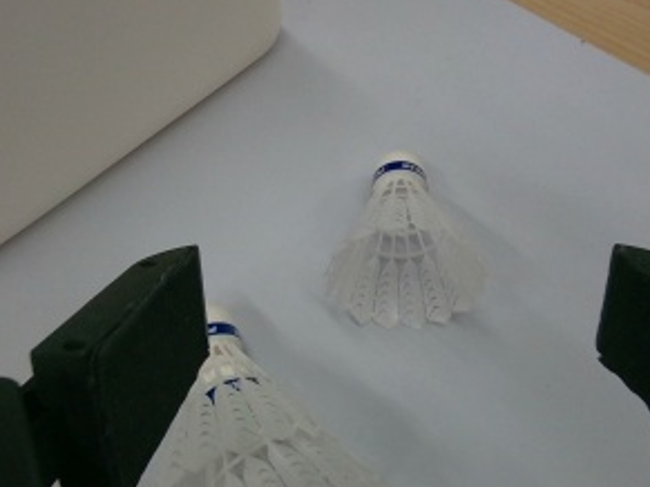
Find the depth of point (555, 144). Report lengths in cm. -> Approximately 24.7 centimeters.
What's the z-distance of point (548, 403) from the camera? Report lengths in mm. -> Roughly 191 millimeters from the viewpoint.
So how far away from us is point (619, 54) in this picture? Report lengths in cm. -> 29.8 centimeters or so.
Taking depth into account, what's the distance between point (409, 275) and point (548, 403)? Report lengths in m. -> About 0.078 meters apart.
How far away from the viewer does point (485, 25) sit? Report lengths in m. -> The depth is 0.291 meters.
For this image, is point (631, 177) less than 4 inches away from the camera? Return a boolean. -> false
